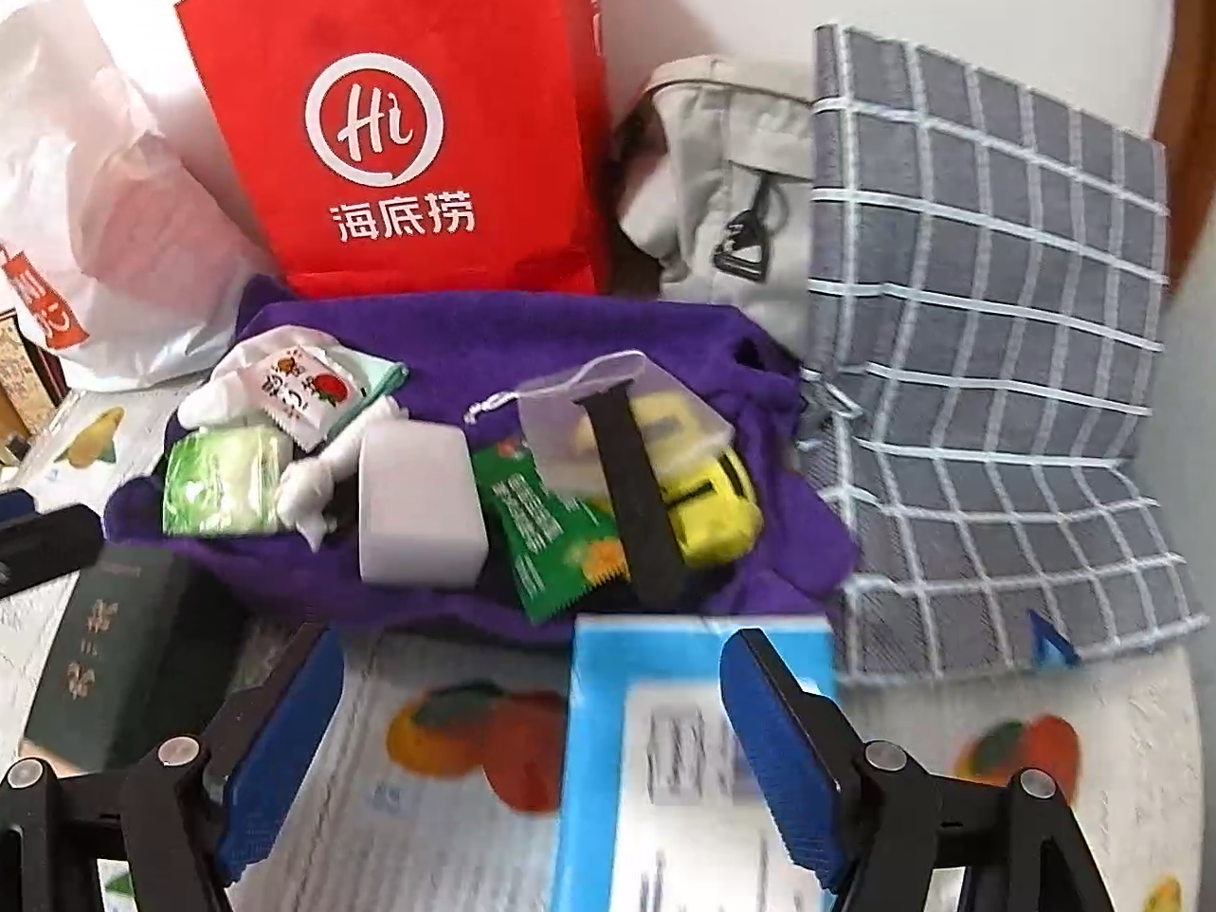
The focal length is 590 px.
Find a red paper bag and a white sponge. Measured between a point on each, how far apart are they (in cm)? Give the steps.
Red paper bag: at (407, 77), depth ≈ 24.9 cm
White sponge: at (423, 535), depth ≈ 23.6 cm
Difference in the image plane ≈ 23.5 cm
Depth difference = 24.9 − 23.6 = 1.3 cm
Total distance = √(difference in the image plane² + depth difference²) = √(23.5² + 1.3²) = 23.5 cm
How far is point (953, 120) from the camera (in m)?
0.180
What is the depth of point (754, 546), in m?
0.218
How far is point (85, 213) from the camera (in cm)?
26.1
